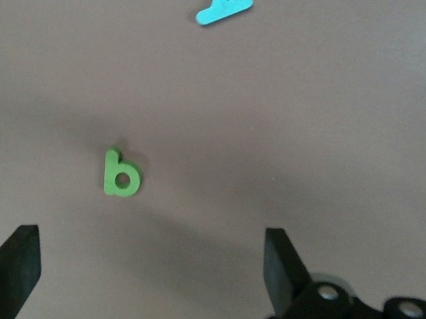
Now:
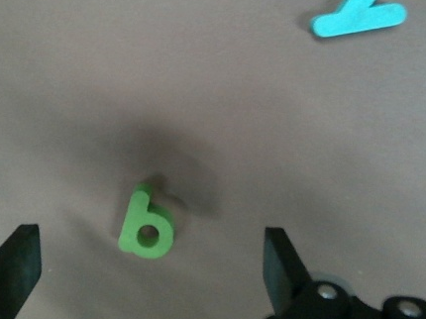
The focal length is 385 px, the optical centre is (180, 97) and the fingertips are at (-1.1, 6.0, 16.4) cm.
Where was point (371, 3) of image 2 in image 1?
out of view
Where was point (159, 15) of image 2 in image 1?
[98, 32]
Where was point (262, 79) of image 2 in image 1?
[174, 60]
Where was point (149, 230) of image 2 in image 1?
[122, 177]
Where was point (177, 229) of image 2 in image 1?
[142, 172]
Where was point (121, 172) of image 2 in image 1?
[97, 141]
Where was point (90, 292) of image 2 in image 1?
[92, 231]
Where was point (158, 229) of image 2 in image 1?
[128, 174]
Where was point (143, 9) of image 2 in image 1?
[87, 30]
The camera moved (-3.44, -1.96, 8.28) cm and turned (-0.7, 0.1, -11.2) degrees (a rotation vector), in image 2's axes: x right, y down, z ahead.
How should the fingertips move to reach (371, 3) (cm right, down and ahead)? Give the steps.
Same point in image 1: out of view, so can't triangulate
Depth by eye ≈ 14.9 cm
Right of the camera = (x - centre x) × depth / focal length = (371 - 180) × 14.9 / 385 = 7.4 cm
Down from the camera = (y - centre y) × depth / focal length = (3 - 97) × 14.9 / 385 = -3.6 cm
Offset = (right, down, depth) - fingertips = (7.4, -3.6, 14.9) - (-1.1, 6.0, 16.4) = (8.5, -9.6, -1.5) cm
Between the fingers? no
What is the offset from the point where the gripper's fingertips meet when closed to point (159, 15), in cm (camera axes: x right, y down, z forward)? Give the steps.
Same point in image 1: (98, 32)
Lens distortion: small
With the camera's turn undone = (98, 32) rotated by (0.7, -0.1, 11.2) degrees = (112, 12)
Disparity in x = 112 - 159 = -47 px
Pixels from centre = 112 - 180 = -68 px
Depth = (focal length × move right - pixels from centre × move ahead) / disparity = (385 × (-3.44) - (-68) × 8.28) / (-47) = (-1324.4 - (-563.04)) / (-47) = -761.36 / (-47) = 16.2 cm
Right of the camera = (x - centre x) × depth / focal length = (159 - 180) × 16.2 / 385 = -0.9 cm
Down from the camera = (y - centre y) × depth / focal length = (15 - 97) × 16.2 / 385 = -3.5 cm
Offset = (right, down, depth) - fingertips = (-0.9, -3.5, 16.2) - (-1.1, 6.0, 16.4) = (0.2, -9.5, -0.2) cm
Between the fingers? no
